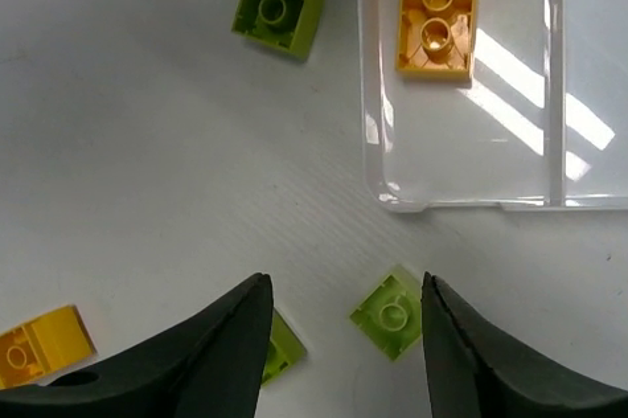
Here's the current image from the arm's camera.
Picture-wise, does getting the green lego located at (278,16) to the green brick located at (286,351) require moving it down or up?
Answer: down
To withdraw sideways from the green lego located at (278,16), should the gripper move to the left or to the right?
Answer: right
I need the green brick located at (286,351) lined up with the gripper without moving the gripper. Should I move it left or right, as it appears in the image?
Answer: right
